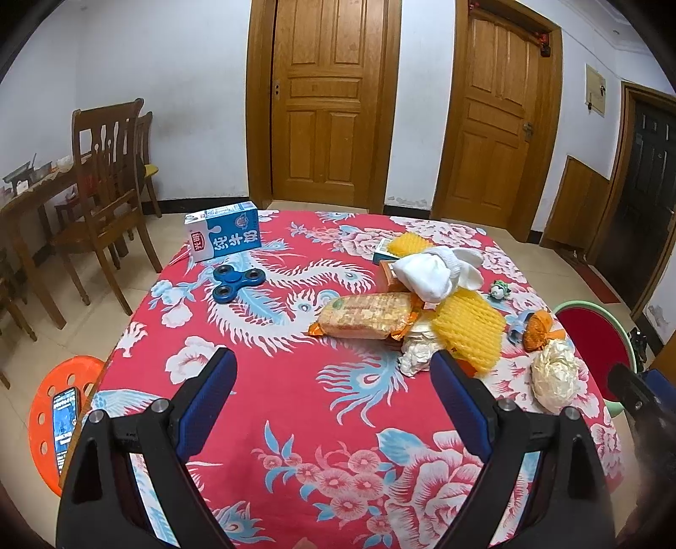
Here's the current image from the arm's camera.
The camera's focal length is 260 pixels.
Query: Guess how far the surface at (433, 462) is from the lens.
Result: Looks like 0.15 m.
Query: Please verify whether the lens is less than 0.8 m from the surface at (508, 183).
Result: Nope.
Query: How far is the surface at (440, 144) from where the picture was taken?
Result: The surface at (440, 144) sits about 1.48 m away.
